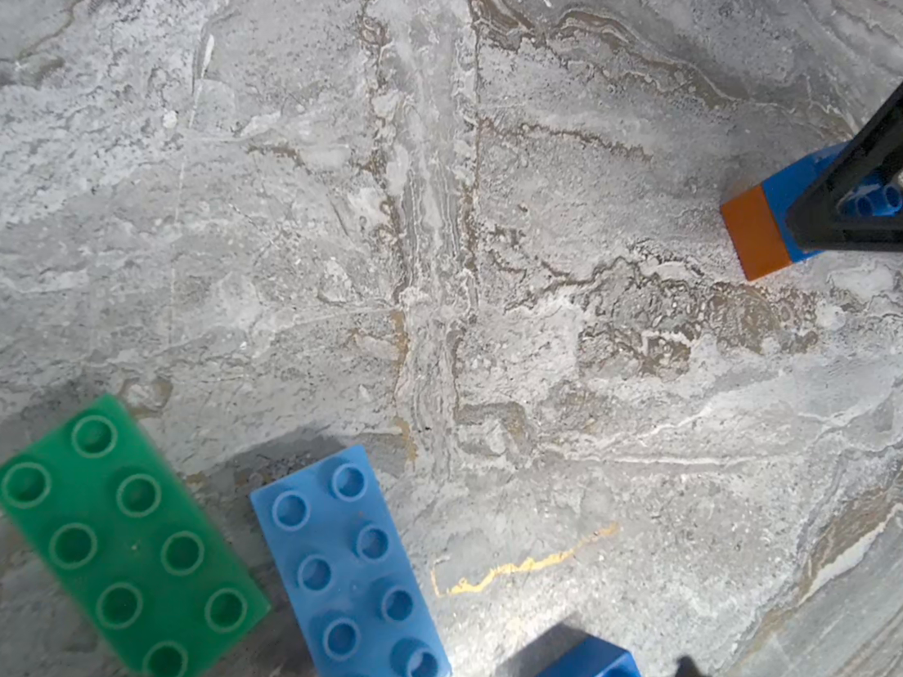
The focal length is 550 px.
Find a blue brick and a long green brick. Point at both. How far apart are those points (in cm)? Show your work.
Blue brick: pixel (322, 513), depth ~ 14.4 cm
Long green brick: pixel (114, 526), depth ~ 12.7 cm
Difference across the image ~ 4.5 cm
Depth difference = 14.4 - 12.7 = 1.7 cm
Straight-line distance = sqrt(difference across the image**2 + depth difference**2) = sqrt(4.5**2 + 1.7**2) = 4.8 cm
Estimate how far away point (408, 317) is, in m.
0.177
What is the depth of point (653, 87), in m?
0.221
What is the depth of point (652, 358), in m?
0.202
